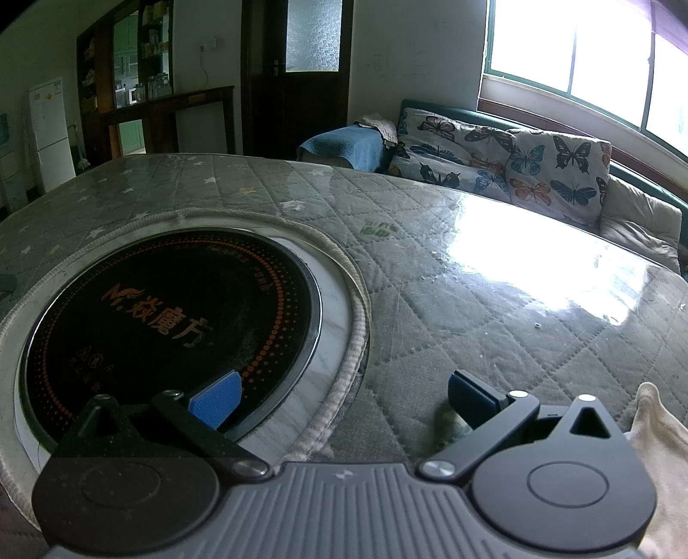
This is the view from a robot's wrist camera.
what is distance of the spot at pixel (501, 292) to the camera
23.2 centimetres
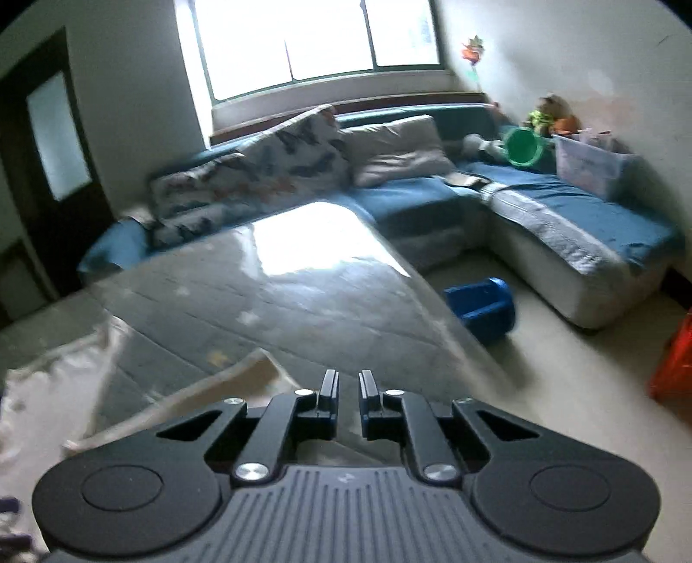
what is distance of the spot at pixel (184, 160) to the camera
166.6 centimetres
